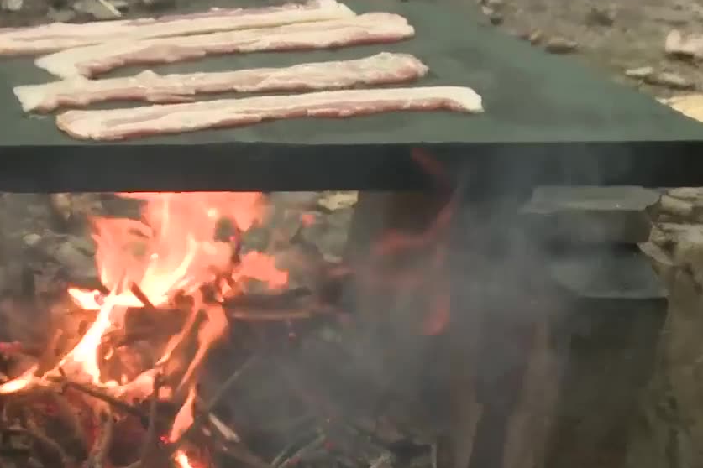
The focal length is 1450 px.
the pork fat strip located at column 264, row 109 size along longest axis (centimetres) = 24
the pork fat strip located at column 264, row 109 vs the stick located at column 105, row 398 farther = stick
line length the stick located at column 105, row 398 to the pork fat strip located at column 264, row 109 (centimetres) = 25
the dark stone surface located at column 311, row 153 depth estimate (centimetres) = 79
